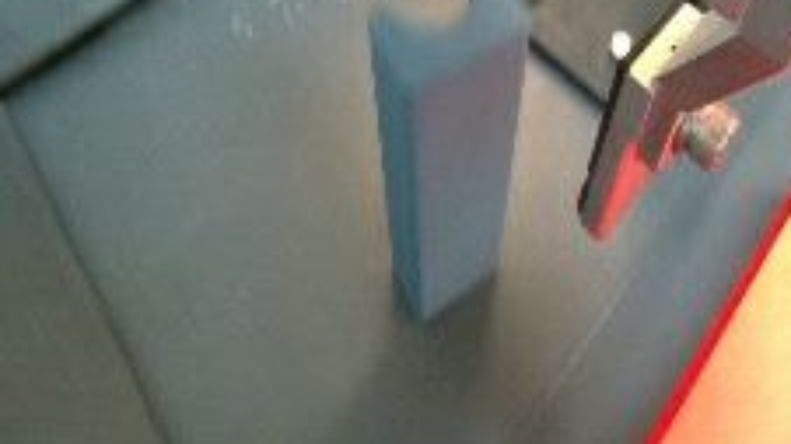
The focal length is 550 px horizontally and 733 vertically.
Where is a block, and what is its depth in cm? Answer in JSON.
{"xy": [446, 99], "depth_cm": 14.1}
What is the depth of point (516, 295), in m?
0.218
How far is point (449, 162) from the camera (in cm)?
15.9
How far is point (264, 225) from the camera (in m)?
0.232
